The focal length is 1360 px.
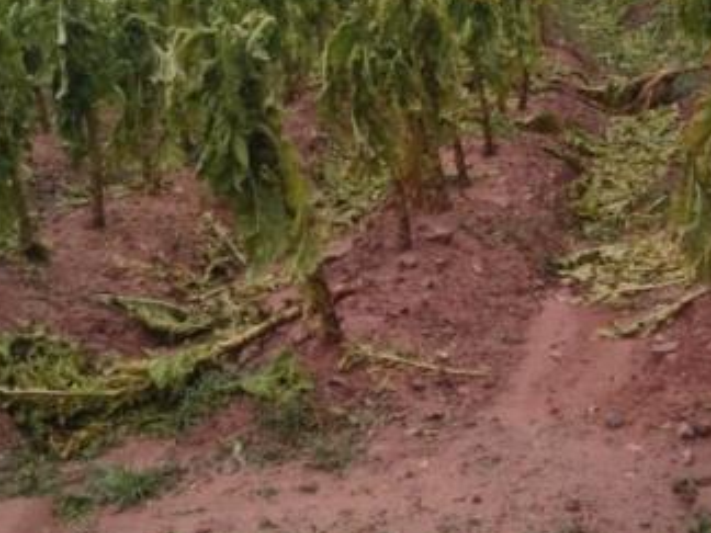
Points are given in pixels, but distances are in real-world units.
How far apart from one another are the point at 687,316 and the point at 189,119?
3586 millimetres

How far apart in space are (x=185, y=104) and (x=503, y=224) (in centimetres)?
351

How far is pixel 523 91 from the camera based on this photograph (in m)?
15.0

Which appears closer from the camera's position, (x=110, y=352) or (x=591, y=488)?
(x=591, y=488)

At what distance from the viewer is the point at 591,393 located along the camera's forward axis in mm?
8639

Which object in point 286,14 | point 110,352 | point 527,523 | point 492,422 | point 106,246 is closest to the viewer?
point 527,523

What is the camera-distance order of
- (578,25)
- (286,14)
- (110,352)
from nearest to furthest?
(110,352) < (286,14) < (578,25)

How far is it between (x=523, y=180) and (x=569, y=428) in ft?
15.4

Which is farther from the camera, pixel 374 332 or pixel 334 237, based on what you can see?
pixel 334 237

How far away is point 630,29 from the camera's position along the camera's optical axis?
73.7 feet

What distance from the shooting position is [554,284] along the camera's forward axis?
10710mm

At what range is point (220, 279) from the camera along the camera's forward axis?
1195cm

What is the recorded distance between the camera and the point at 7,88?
1178 centimetres

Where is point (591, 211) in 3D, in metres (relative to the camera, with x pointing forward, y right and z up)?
(12.32, 2.15, 0.50)

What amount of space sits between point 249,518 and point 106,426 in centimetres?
180

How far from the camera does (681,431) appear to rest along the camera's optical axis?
26.1 feet

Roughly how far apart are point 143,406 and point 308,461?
1.47 meters

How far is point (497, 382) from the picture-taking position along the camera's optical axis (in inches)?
356

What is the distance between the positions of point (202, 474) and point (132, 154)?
579cm

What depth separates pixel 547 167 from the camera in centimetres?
1323

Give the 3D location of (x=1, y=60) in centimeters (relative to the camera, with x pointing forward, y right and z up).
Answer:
(1200, -308, 181)

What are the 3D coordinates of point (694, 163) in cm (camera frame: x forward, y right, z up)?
(848, 215, 65)
